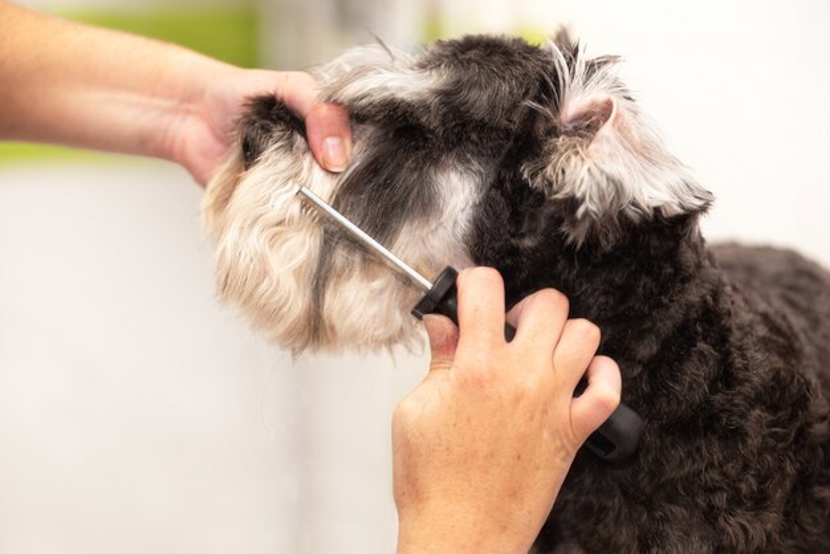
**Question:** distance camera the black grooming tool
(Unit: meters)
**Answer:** 0.561

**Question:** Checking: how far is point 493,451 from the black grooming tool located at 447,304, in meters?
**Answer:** 0.073

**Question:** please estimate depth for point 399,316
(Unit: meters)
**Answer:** 0.610

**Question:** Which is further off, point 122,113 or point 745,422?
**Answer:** point 122,113

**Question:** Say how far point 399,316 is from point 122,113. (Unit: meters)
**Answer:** 0.205

